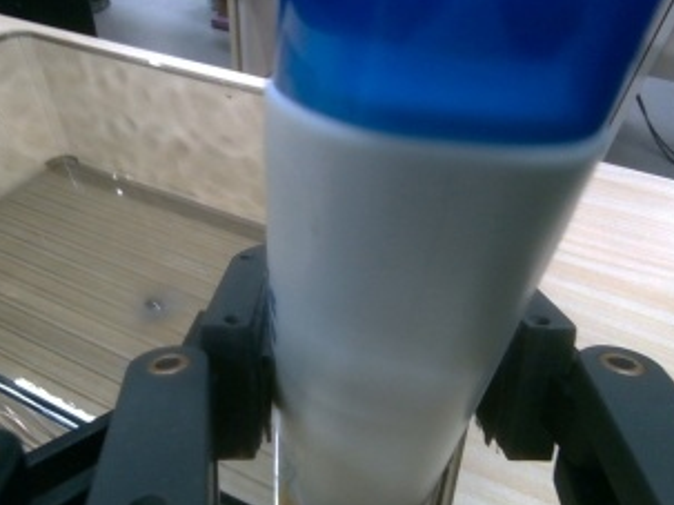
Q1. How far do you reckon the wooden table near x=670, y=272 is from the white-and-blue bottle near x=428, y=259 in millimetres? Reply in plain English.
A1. Measured point to point, the wooden table near x=670, y=272 and the white-and-blue bottle near x=428, y=259 are 266 mm apart.

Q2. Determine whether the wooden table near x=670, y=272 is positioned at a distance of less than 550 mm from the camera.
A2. Yes.

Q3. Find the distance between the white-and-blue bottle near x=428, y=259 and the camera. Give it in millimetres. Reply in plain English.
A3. Along the camera's viewing axis, the white-and-blue bottle near x=428, y=259 is 55 mm out.

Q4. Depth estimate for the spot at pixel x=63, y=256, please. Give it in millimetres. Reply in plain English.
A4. Relative to the camera, the spot at pixel x=63, y=256 sits at a depth of 235 mm.

